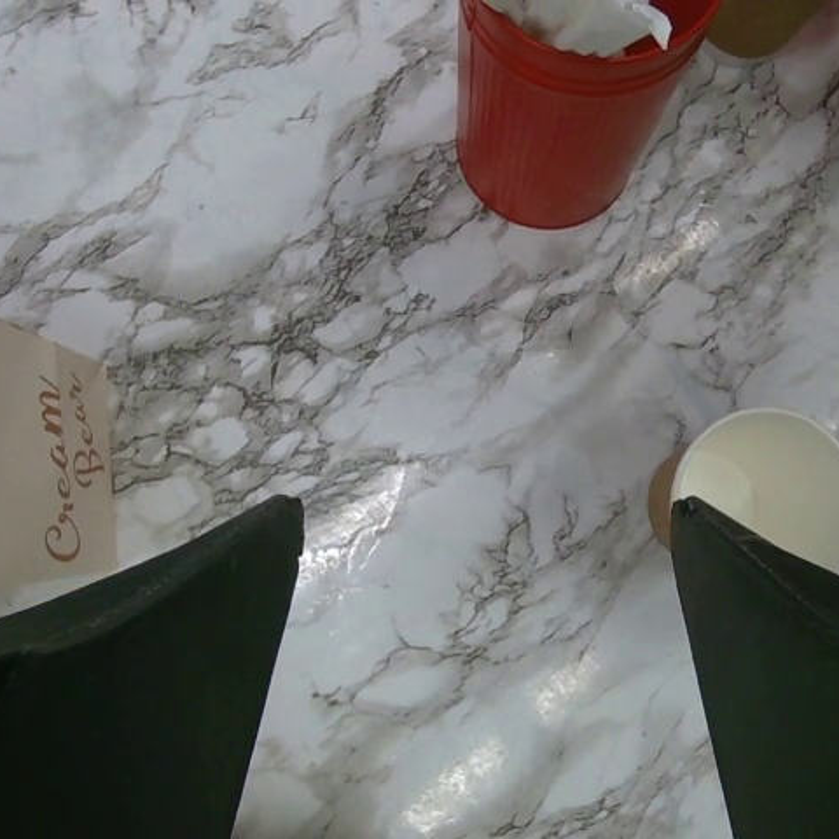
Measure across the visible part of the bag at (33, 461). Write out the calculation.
Actual size: about 10.8 cm
Opposite edges: (33, 336), (33, 581)
Size in the image = 581 - 336 = 245 px
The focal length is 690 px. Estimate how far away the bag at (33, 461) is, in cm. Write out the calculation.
Distance = focal length * actual size / size in the image = 690 * 10.8 / 245 = 30.4 cm
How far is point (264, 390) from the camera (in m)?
0.376
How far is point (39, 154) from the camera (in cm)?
38.0
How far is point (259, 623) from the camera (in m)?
0.125
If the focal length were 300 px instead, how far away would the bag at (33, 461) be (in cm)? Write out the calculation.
Distance = focal length * actual size / size in the image = 300 * 10.8 / 245 = 13.2 cm
